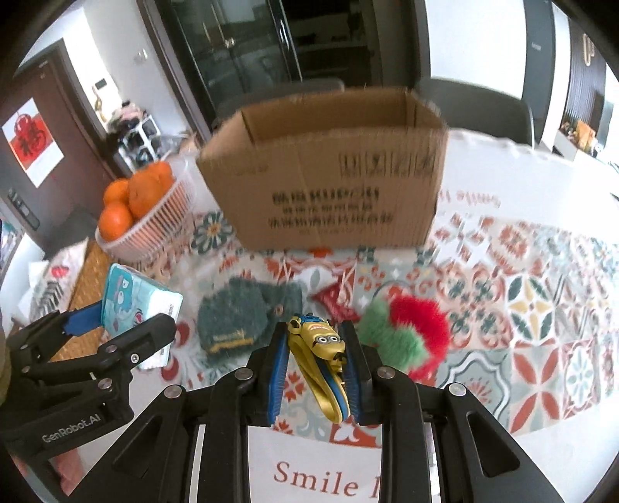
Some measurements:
Along the viewing direction, how far away is the spot at column 319, row 198? (Unit: centimeters) Digits only.
22.0
At what distance from the camera does the spot at column 218, row 180 appear? (Unit: centimeters) Digits only.
20.8
ok so the spot at column 148, row 259 and the spot at column 152, row 154, which one is further away from the camera in this shot
spot at column 152, row 154
Need depth of the spot at column 240, row 104 from the camera. (Unit: centimeters) Digits only.
51.4
Is the spot at column 467, row 113 nearer to the camera than the spot at column 427, row 106, or the other way round?
spot at column 427, row 106
Quick check: how far is the spot at column 218, row 180 from the spot at column 467, row 113? (Unit: centimeters) Digits only.
60.3
